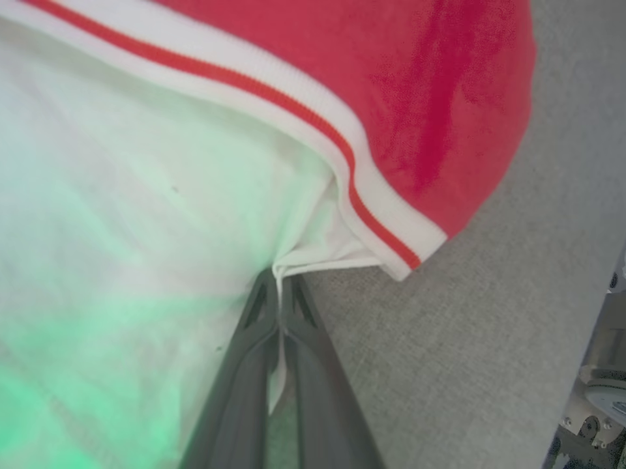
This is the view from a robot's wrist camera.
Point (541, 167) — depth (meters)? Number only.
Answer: 0.127
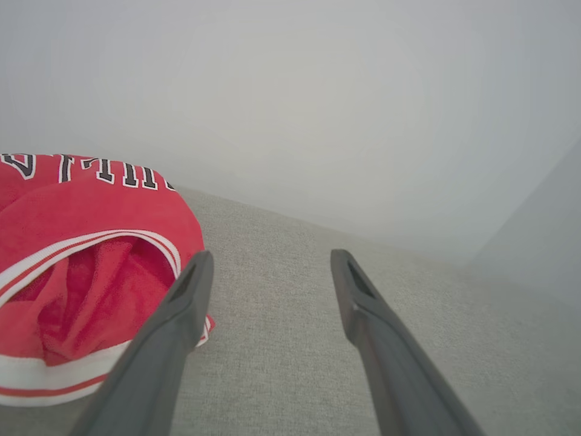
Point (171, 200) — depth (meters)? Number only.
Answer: 0.257
